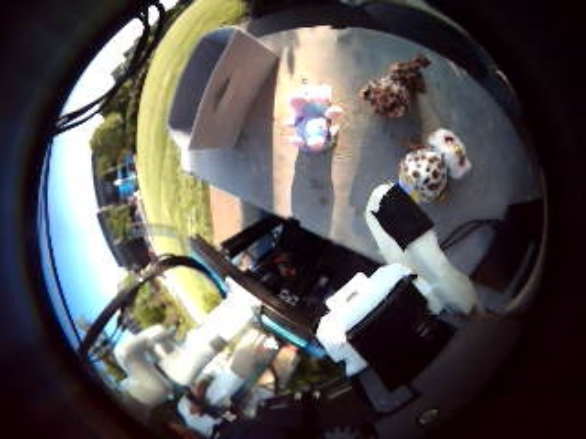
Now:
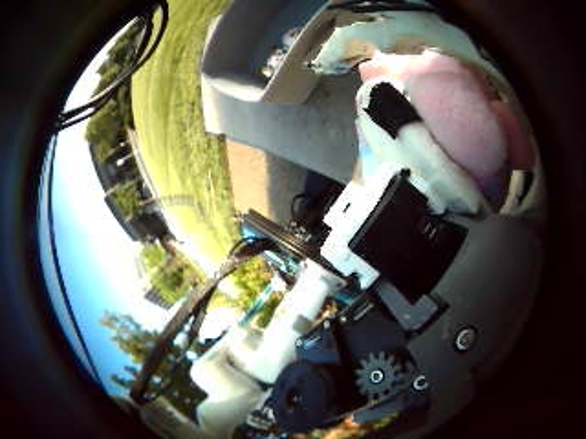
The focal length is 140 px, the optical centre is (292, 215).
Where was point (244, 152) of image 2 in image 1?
[223, 192]
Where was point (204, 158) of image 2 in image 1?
[190, 194]
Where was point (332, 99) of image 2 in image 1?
[250, 141]
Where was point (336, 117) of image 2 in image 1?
[254, 155]
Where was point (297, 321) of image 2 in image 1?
[214, 337]
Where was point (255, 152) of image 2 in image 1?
[231, 192]
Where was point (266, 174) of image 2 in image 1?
[240, 213]
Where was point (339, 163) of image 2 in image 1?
[262, 194]
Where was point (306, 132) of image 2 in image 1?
[238, 170]
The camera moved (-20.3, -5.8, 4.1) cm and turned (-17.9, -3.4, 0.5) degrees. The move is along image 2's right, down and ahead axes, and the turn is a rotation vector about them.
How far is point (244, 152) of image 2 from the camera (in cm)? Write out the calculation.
Same point in image 1: (223, 192)
Lens distortion: too large to triangulate
Depth by eye ≈ 127.5 cm
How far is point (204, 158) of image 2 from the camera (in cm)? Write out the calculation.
Same point in image 1: (190, 194)
Lens distortion: too large to triangulate
Depth by eye ≈ 168.4 cm
